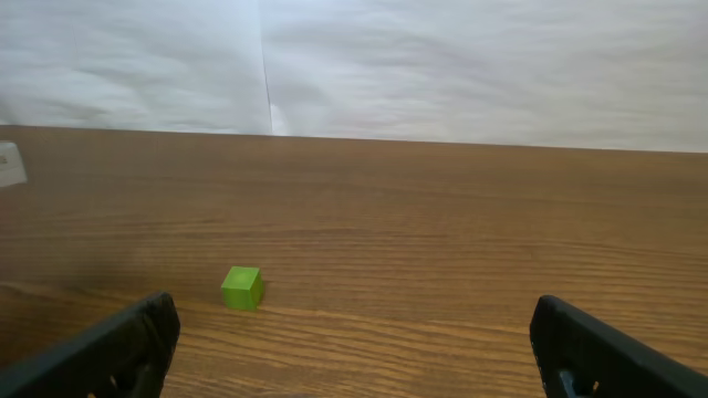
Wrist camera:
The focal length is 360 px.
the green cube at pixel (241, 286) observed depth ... 30.4cm
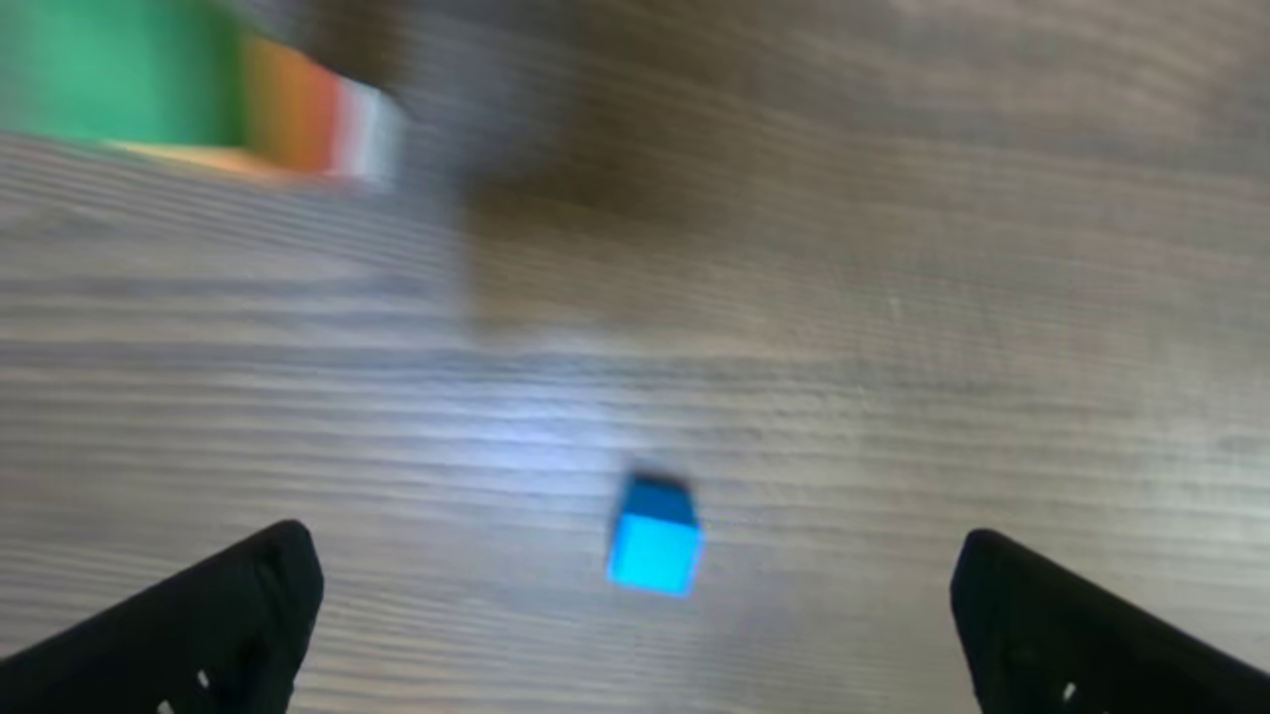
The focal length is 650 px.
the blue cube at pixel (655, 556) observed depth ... 21.6cm
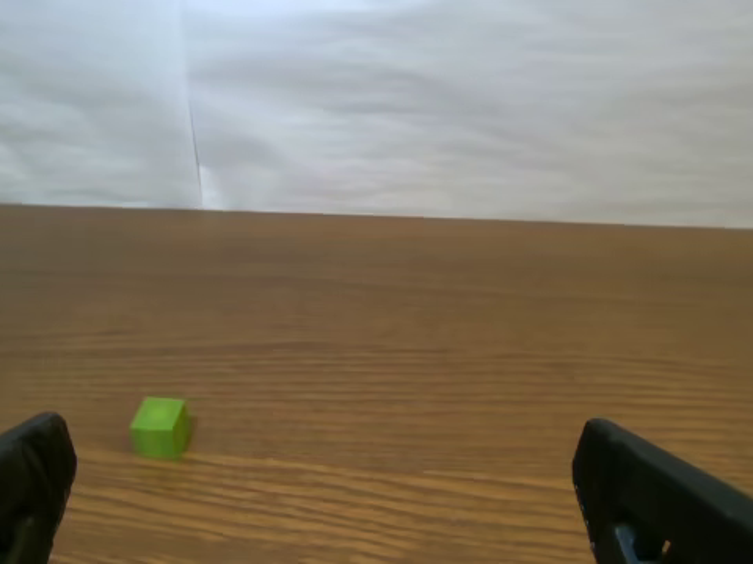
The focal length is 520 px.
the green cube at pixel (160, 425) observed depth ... 30.8cm
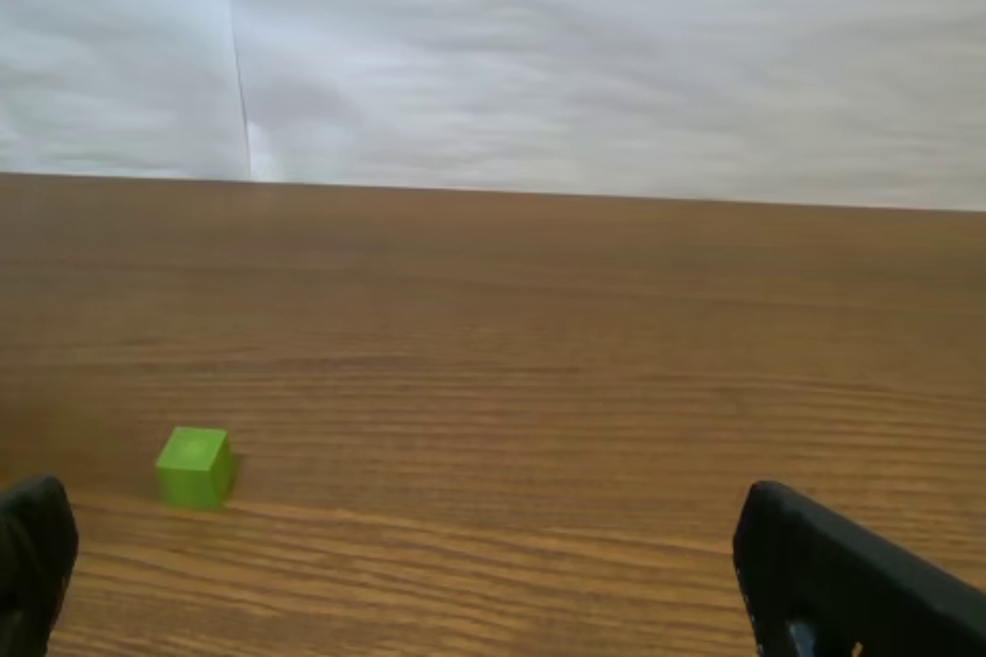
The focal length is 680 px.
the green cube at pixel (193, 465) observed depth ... 30.4cm
